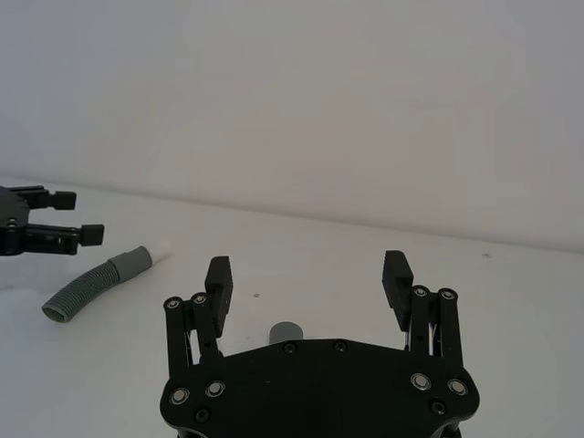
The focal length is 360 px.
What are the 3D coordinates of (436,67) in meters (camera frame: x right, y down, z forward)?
(0.145, -0.154, 0.360)

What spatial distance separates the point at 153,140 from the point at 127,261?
7.78 inches

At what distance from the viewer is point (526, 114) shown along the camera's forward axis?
36.4cm

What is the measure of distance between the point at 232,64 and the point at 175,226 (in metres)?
0.210

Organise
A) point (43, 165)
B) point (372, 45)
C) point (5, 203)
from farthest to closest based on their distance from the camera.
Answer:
point (43, 165) → point (372, 45) → point (5, 203)

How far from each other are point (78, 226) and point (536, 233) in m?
0.568

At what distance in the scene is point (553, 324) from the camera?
33.7cm

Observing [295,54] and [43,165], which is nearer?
[295,54]

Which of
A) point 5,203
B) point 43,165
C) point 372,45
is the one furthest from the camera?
point 43,165

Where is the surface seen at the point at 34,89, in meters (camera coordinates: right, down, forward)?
(-0.355, -0.176, 0.485)

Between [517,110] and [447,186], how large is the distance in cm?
10.6

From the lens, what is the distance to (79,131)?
0.507 m

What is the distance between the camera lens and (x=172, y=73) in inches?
17.01

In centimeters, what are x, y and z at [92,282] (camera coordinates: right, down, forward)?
(-19.1, 6.1, 33.8)

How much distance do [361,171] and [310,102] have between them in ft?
0.338

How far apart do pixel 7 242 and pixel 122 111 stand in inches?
10.15

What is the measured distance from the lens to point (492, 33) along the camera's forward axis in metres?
0.335

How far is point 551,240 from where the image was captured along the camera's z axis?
0.427m

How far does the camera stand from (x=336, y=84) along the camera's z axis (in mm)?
393

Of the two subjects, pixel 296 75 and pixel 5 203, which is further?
pixel 296 75

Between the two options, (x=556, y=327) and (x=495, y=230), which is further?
(x=495, y=230)

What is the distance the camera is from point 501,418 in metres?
0.262

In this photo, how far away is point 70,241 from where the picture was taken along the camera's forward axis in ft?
0.977
